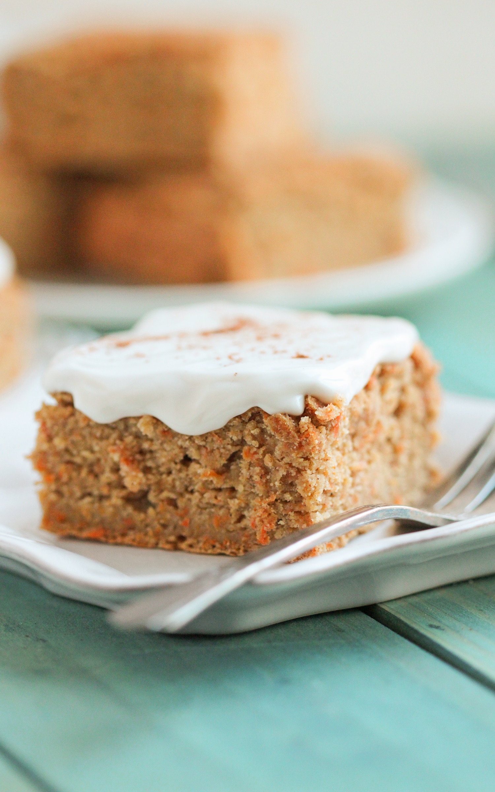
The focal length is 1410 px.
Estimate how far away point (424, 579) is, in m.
0.23
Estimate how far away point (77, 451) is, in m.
0.26
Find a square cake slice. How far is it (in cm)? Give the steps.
Location: (235, 427)
Edges: (32, 455), (438, 398)
Size in pixels = √((438 - 32)² + (455 - 398)²) = 410 px
Actual size ≈ 7.4 cm
Distance = focal length · actual size / size in pixels = 1410 · 7.4 / 410 = 25.4 cm
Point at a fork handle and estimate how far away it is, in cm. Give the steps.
Location: (250, 565)
Edges: (115, 624), (452, 517)
Size in pixels = √((452 - 115)² + (624 - 517)²) = 354 px
Actual size ≈ 5.3 cm
Distance = focal length · actual size / size in pixels = 1410 · 5.3 / 354 = 21.1 cm
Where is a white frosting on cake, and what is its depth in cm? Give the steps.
Location: (224, 363)
Edges: (44, 382), (414, 344)
Size in pixels = √((414 - 44)² + (382 - 344)²) = 372 px
Actual size ≈ 6.7 cm
Distance = focal length · actual size / size in pixels = 1410 · 6.7 / 372 = 25.4 cm
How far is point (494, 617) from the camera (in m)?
0.23
